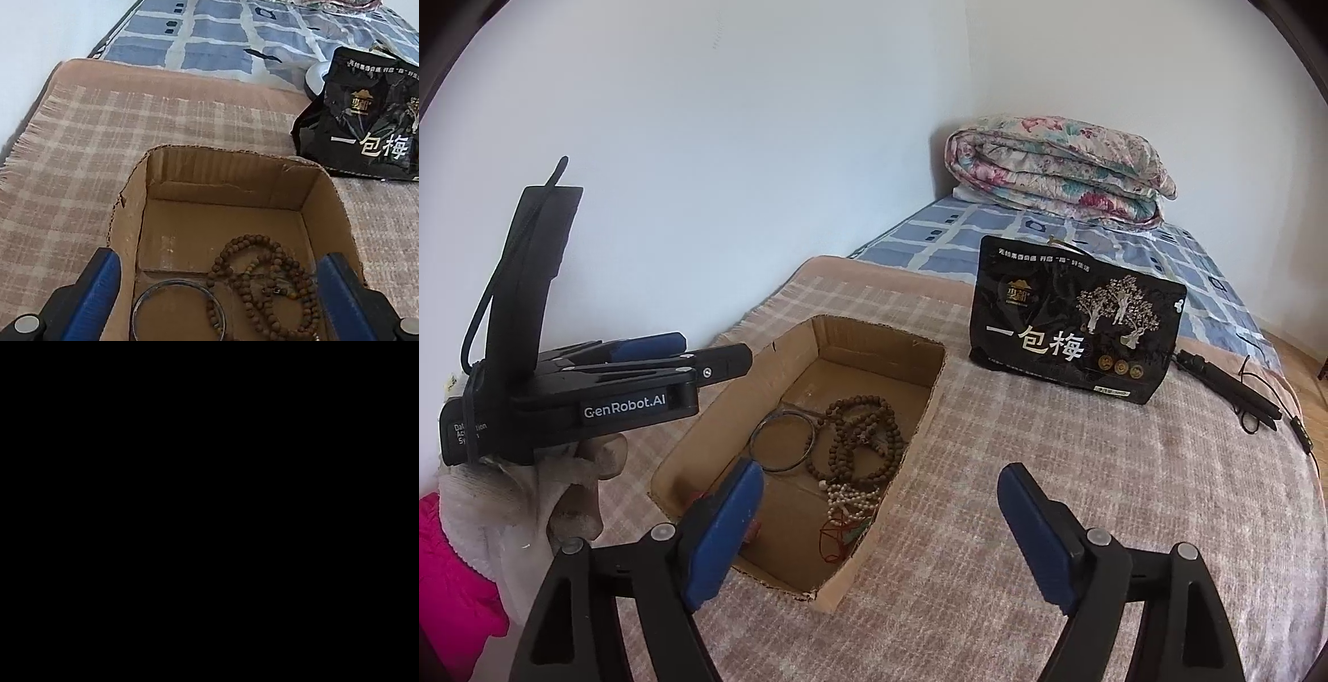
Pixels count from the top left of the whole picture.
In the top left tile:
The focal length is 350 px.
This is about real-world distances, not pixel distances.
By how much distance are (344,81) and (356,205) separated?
137 millimetres

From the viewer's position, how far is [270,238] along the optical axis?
306 mm

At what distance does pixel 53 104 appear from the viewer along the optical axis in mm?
413

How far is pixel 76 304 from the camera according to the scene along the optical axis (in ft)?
0.269

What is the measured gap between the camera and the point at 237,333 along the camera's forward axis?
24.1cm

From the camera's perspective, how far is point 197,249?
0.291 m

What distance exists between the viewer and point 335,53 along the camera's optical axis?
12.29 inches

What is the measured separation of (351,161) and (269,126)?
0.121 meters

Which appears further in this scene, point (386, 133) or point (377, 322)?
point (386, 133)

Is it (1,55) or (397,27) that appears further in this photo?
(397,27)

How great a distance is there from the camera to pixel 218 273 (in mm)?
274

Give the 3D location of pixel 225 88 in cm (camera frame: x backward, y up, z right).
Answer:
(-49.9, 12.0, 2.4)

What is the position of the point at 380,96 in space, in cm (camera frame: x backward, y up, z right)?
(-33.8, 8.1, 18.5)

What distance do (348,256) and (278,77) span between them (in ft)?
1.301

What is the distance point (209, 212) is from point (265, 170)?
0.064m

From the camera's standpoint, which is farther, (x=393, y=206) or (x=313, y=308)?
(x=393, y=206)

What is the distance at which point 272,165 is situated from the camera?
0.306m
